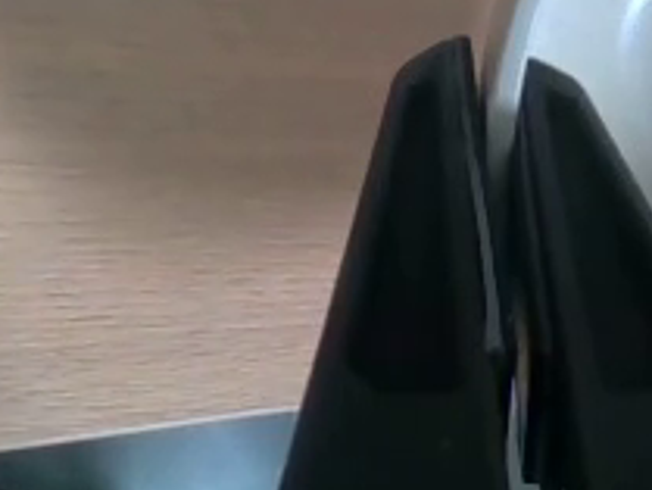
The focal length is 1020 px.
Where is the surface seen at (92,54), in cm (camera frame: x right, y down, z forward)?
(-3.4, -2.8, 15.1)

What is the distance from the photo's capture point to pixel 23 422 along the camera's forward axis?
145 mm

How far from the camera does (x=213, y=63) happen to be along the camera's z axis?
0.164m

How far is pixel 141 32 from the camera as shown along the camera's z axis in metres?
0.156

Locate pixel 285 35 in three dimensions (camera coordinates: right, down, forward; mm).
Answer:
(-7, -36, 172)

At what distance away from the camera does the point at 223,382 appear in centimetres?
16.4

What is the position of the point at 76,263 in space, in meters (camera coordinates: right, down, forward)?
(-0.035, 0.002, 0.149)

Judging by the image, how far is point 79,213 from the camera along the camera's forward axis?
0.492 feet

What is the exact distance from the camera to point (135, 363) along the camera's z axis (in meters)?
0.154

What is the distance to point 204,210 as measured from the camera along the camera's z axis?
6.38 inches

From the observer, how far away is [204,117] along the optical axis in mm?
163

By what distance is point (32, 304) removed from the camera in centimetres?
14.5
